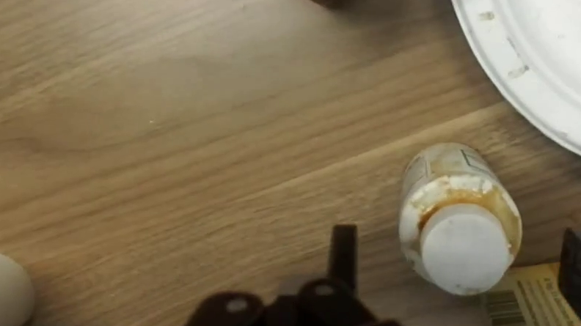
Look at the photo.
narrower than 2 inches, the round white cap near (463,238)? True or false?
True
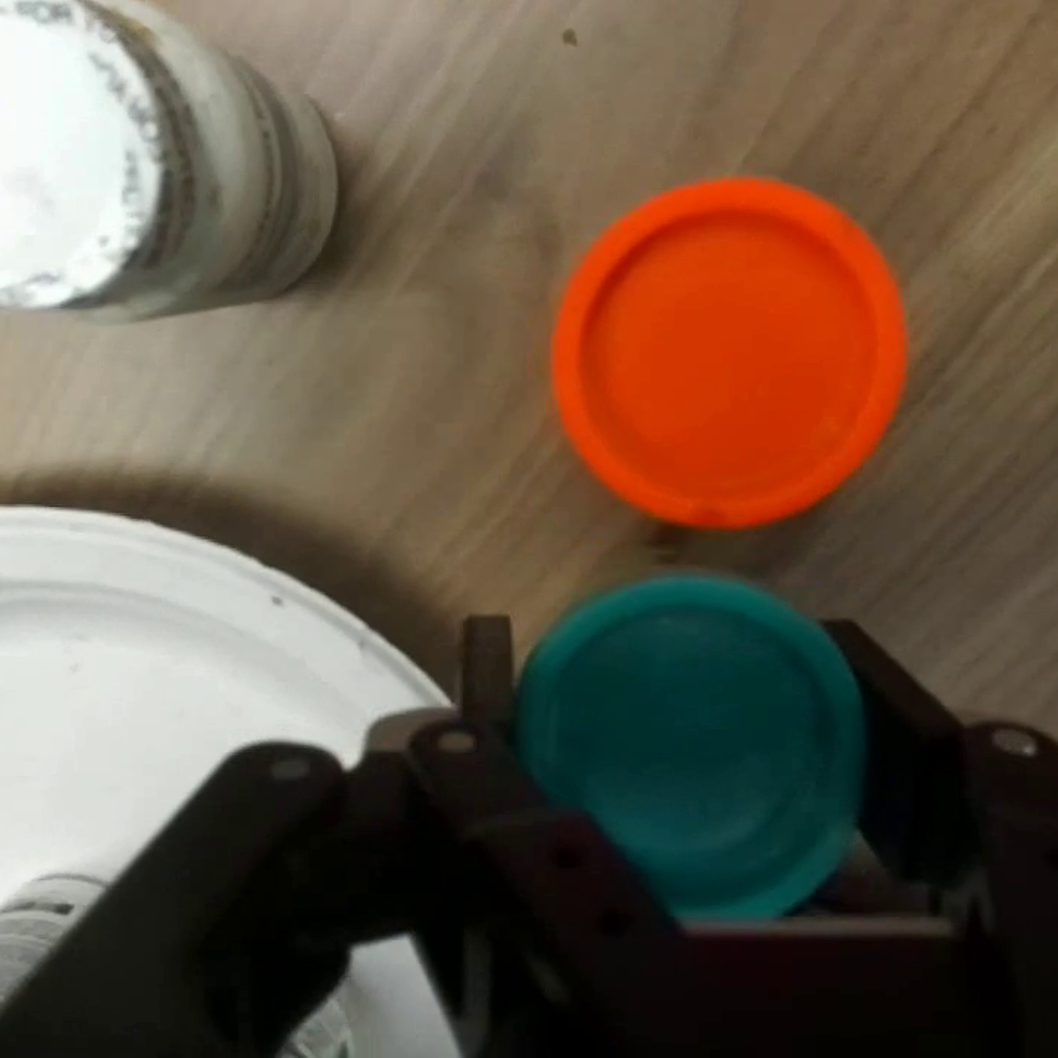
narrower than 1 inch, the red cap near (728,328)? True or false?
False
